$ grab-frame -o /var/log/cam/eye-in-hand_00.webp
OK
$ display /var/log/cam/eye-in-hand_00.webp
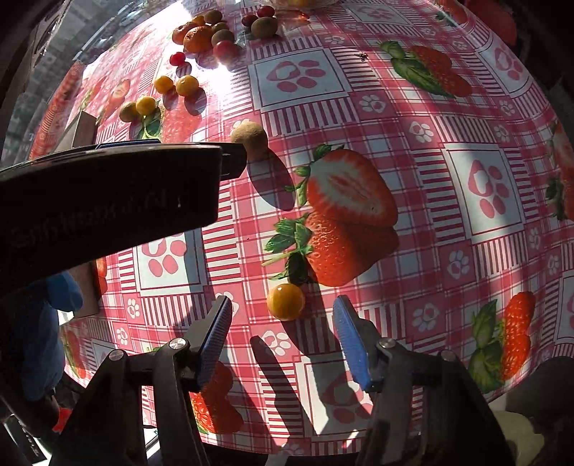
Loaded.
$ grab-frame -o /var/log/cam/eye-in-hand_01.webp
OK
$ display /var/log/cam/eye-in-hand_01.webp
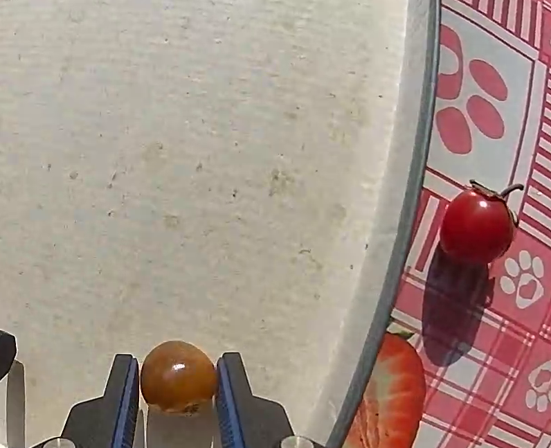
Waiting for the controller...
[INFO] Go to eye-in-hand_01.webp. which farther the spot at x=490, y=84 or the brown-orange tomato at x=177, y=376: The spot at x=490, y=84
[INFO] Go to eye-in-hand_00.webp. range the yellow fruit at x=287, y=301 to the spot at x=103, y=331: 21.5 centimetres
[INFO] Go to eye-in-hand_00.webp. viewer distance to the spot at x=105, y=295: 16.9 centimetres
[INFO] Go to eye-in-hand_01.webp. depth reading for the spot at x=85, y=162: 12.8 centimetres
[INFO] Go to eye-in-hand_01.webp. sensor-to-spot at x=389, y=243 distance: 10.4 centimetres
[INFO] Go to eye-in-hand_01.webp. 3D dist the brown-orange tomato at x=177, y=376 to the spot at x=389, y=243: 6.5 centimetres
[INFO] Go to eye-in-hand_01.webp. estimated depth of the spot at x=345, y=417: 9.4 centimetres
